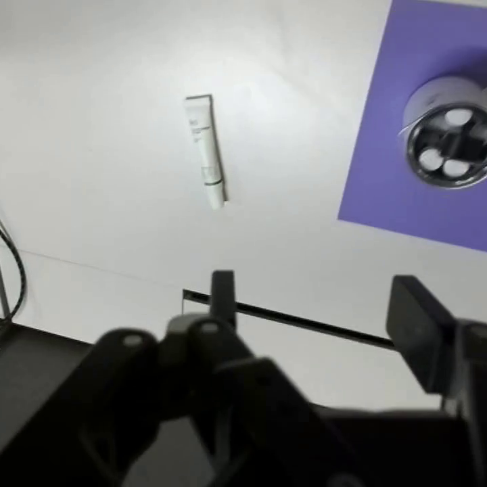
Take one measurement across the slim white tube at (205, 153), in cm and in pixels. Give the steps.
Real size ≈ 14.5 cm
Edge pixels: (197, 95), (214, 209)
Apparent size = √((214 − 197)² + (209 − 95)²) = 115 px
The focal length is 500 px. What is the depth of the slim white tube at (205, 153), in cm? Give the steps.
Distance = focal length × real size ÷ apparent size = 500 × 14.5 ÷ 115 = 63.0 cm
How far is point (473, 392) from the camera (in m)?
0.093
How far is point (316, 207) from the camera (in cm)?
63.4
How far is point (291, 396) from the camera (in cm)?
9.1
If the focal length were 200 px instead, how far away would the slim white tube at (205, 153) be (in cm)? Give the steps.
Distance = focal length × real size ÷ apparent size = 200 × 14.5 ÷ 115 = 25.2 cm
